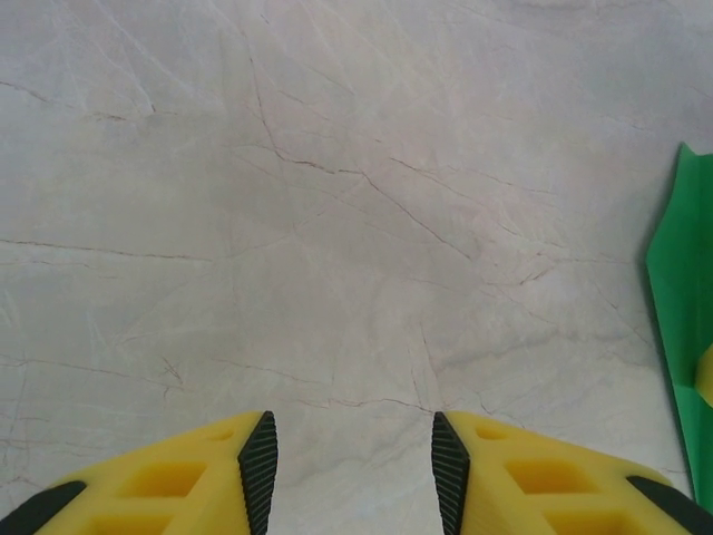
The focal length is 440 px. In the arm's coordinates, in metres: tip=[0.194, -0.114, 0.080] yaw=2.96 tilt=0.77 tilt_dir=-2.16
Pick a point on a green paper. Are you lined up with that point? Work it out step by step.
Green paper: pixel (680, 259)
Spot straight below the gripper: (284, 411)
Gap right in the picture ≈ 0.210 m
Gap up in the picture ≈ 0.070 m
Picture right, in the arm's axes = (cos(yaw), sin(yaw)) = (cos(2.96), sin(2.96)) = (-0.984, 0.181)
Picture up, in the arm's axes = (-sin(yaw), cos(yaw)) = (-0.181, -0.984)
Move = gap right × picture right + gap up × picture up = 0.210 × (-0.984, 0.181) + 0.070 × (-0.181, -0.984) = (-0.219, -0.031) m
Target = tip + move = (0.194, -0.114) + (-0.219, -0.031) = (-0.025, -0.145) m
Length of the move = √((-0.219)² + (-0.031)²) = 0.221 m
Lined up (within 0.02 m)? 0.221 ≥ 0.02, so no
